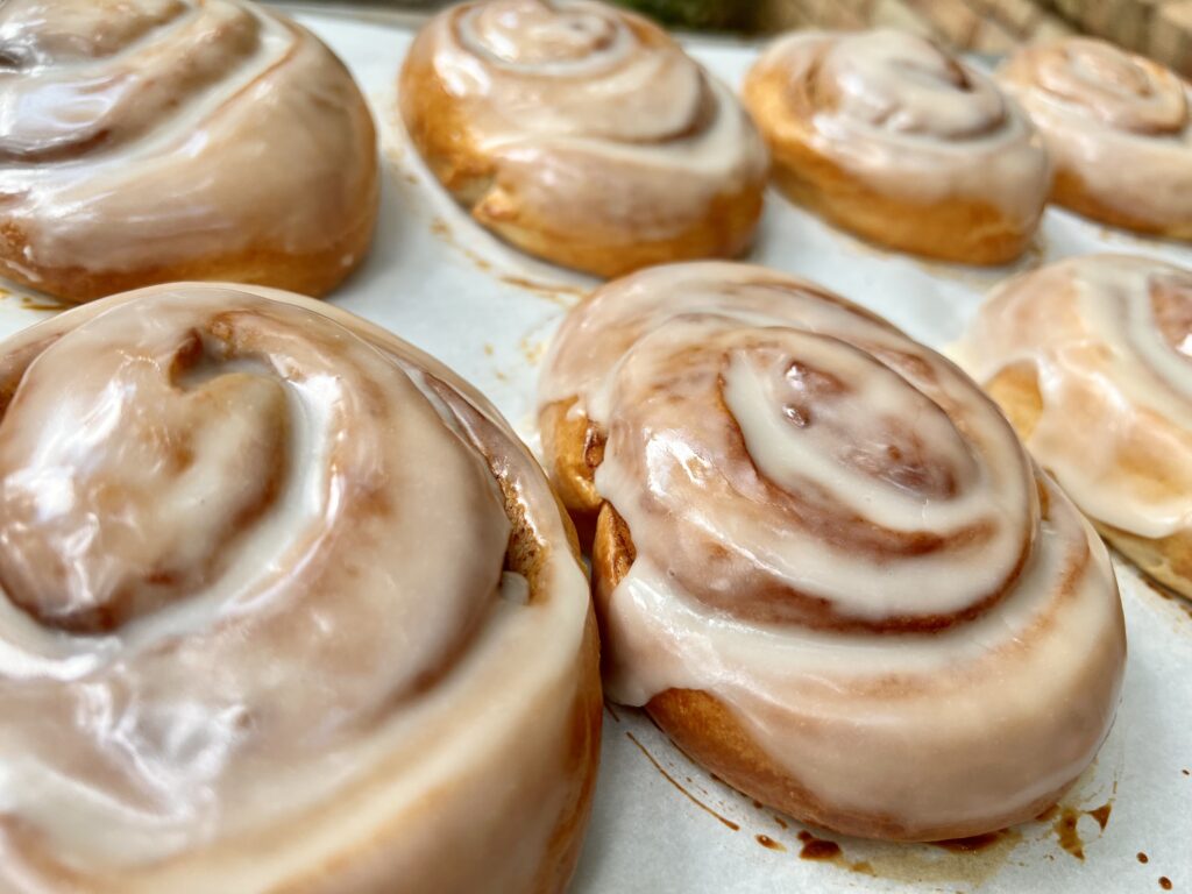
**Tell me the distance from the viewpoint to the glazed cinnamon roll at (827,554).
A. 4.8 inches B. 10.3 inches**
B

**I want the one farther from the camera, the brown sugar stain at (680,787) or the blurred background pastry at (901,144).
A. the brown sugar stain B. the blurred background pastry**
B

**How long does the glazed cinnamon roll at (827,554) measure from end to end?
A. 4.5 inches B. 9.7 inches C. 2.1 inches D. 0.9 inches**
A

